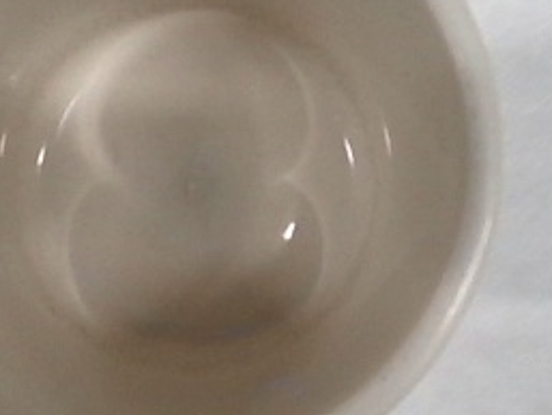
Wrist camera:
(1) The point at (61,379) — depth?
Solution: around 15.7cm
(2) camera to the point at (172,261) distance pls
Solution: around 18.8cm
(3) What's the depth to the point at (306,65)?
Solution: around 18.3cm
